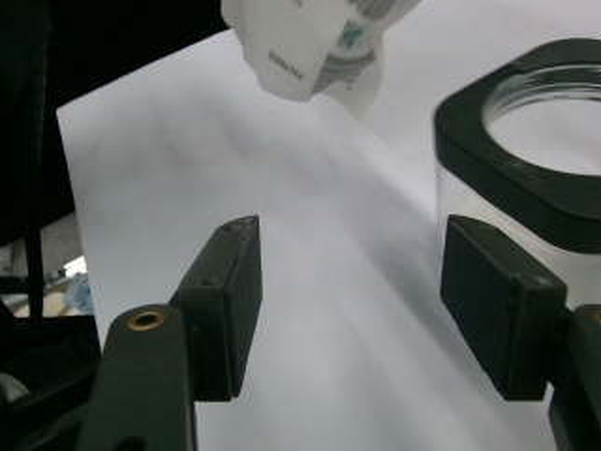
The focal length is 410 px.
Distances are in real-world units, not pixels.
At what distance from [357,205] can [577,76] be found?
11.9cm

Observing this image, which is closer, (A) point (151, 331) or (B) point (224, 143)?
(A) point (151, 331)

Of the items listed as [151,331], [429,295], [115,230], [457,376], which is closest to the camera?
[151,331]

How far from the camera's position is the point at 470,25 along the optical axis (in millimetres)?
322

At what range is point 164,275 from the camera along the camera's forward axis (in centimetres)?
23.0

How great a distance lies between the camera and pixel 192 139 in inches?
12.33

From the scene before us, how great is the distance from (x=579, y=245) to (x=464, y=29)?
0.28 m

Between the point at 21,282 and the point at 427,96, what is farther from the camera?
the point at 21,282

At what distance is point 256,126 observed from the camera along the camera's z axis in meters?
0.30

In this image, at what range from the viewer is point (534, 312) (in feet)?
0.22

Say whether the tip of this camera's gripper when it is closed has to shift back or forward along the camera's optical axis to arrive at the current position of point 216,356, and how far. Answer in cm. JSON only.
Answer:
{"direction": "back", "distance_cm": 3.6}

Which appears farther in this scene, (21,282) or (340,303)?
(21,282)

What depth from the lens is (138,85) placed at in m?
0.40

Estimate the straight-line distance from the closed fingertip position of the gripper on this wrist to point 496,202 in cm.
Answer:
4.8

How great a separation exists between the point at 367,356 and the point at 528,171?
99 mm

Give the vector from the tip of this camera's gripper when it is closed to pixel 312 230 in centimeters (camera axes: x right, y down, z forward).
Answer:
(-0.7, -0.4, 11.2)

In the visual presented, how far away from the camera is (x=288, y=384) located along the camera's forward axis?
17.1cm

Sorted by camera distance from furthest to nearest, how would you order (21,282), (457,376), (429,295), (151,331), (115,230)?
(21,282), (115,230), (429,295), (457,376), (151,331)

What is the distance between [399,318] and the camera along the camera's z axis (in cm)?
17.7

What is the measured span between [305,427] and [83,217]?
0.21m

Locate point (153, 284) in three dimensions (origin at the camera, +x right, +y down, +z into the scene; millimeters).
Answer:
(-81, 33, 228)

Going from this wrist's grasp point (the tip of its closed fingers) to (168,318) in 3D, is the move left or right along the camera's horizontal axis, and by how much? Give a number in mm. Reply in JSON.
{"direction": "left", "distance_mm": 37}

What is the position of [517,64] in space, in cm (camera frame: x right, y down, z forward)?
(7.6, -5.6, 13.9)

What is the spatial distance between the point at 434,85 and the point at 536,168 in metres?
0.19

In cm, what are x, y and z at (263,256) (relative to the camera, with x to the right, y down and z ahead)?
(-1.9, 1.7, 22.1)

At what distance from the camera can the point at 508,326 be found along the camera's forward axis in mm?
70

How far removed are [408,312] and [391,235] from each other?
44 millimetres
